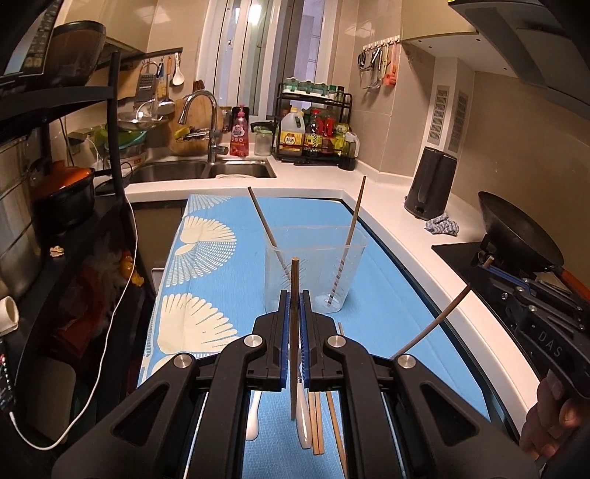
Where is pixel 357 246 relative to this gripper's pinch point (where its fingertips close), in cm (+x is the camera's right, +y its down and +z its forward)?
(9.2, -2.5, 19.7)

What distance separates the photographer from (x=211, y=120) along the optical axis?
0.95m

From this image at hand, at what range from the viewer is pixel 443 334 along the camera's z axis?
36.2cm

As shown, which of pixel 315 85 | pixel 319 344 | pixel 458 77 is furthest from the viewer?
pixel 315 85

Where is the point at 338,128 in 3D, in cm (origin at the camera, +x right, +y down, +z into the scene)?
(23.4, -61.3, 112.4)

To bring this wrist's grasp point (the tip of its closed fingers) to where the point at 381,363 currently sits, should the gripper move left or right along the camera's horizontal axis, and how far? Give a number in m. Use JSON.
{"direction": "right", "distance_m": 0.030}

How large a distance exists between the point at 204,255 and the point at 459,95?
3.844 ft

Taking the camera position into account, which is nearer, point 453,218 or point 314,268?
point 314,268

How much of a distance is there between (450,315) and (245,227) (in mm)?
549

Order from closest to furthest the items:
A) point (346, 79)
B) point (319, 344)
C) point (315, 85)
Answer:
point (319, 344)
point (315, 85)
point (346, 79)

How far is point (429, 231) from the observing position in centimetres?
62.9

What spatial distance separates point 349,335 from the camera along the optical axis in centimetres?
36.0

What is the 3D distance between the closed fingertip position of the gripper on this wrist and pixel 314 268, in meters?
0.21

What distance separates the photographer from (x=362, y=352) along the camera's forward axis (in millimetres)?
66

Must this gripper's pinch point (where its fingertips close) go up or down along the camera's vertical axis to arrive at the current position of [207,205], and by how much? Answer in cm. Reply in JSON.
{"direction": "up", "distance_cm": 14.3}

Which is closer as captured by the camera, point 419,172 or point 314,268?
point 314,268

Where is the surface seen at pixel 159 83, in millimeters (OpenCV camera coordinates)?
(-742, -852, 843)

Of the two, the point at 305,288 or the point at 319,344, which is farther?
the point at 305,288

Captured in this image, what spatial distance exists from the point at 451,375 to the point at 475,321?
0.12 metres

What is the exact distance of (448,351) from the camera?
0.32m

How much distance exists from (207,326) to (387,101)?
3.460 ft

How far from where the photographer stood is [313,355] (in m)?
0.07

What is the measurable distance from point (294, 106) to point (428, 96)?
28.14 inches

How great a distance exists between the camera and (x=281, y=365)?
0.212ft

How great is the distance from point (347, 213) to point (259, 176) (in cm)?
51.1

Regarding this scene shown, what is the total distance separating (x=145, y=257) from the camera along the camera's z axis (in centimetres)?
78.1

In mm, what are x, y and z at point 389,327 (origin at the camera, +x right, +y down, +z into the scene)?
(178, 164, 379)
